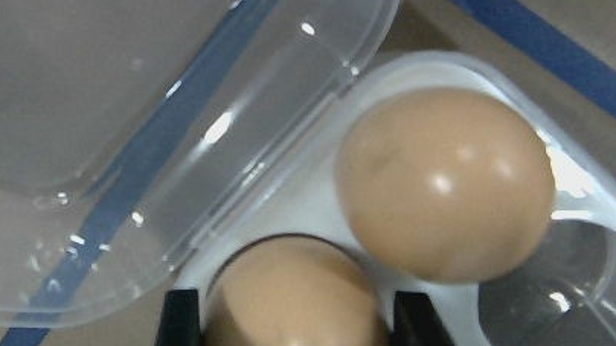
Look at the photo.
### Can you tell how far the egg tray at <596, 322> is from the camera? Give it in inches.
7.2 inches.

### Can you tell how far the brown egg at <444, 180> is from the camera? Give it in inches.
5.4 inches.

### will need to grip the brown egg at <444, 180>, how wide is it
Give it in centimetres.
4.4 centimetres.

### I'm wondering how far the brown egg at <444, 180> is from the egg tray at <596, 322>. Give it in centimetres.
8.2 centimetres.

